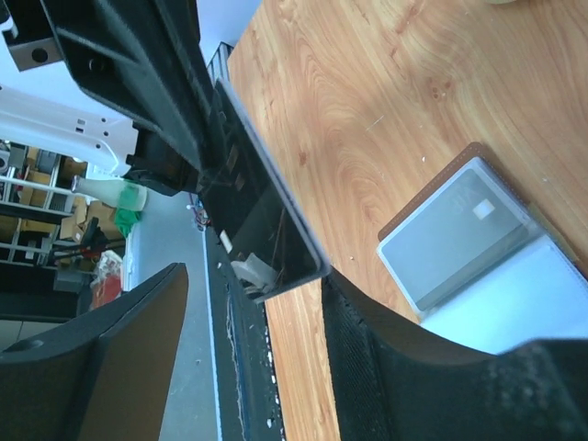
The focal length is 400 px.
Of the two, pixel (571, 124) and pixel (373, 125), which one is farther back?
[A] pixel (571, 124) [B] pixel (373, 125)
[B] pixel (373, 125)

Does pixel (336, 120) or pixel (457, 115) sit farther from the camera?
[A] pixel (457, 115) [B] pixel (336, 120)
[B] pixel (336, 120)

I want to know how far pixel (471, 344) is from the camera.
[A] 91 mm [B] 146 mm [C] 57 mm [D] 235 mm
[D] 235 mm

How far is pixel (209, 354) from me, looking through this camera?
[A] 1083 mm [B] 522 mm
[B] 522 mm

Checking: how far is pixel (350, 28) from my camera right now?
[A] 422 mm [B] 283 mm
[A] 422 mm

